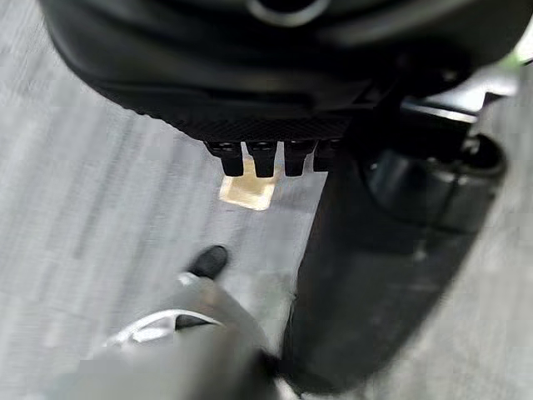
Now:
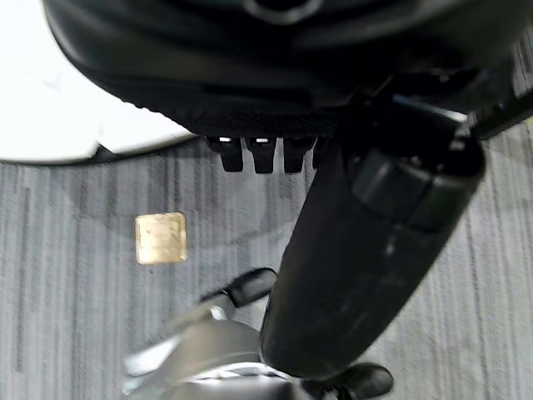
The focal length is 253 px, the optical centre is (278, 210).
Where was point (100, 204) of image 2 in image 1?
hidden
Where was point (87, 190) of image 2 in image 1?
hidden
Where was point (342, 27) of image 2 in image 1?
on the gripper
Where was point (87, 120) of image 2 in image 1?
hidden
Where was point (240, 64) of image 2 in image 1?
on the gripper
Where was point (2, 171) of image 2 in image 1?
hidden
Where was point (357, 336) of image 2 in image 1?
on the gripper
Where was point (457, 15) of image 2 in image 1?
on the gripper
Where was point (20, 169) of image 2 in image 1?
hidden
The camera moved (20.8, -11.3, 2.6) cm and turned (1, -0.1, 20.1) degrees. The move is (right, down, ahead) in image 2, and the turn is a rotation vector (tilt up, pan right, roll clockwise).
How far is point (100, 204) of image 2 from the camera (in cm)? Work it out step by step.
Match in image 1: hidden, so can't triangulate
Estimated depth ≈ 64.1 cm
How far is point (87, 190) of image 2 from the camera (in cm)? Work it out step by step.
Match in image 1: hidden, so can't triangulate
Estimated depth ≈ 64.6 cm
